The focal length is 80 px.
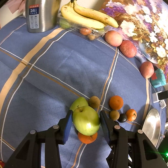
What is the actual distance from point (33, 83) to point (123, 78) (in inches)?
10.08

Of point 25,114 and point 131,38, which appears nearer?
point 25,114

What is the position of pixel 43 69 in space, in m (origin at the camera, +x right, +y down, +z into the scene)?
(-0.096, -0.035, 0.169)

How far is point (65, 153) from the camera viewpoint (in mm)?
119

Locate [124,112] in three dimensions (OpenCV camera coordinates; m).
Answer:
(0.118, 0.082, 0.197)

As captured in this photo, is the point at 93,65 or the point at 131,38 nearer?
the point at 93,65

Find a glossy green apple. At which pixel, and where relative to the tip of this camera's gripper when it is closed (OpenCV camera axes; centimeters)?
(86,120), offset (0.1, 0.1, -3.2)

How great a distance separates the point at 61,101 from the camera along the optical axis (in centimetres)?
15.8

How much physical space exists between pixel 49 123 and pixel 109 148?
165 mm

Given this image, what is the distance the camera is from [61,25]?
22.8cm

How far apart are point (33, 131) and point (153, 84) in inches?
19.50

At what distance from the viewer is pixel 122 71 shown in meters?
0.25

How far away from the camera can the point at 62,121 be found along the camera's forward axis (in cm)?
8.3

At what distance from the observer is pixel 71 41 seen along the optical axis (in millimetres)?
225

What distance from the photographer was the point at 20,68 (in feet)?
0.49

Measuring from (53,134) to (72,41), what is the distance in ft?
0.81

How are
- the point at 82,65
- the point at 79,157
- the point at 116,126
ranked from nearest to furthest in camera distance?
the point at 116,126, the point at 79,157, the point at 82,65

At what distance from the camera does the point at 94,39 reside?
263 mm
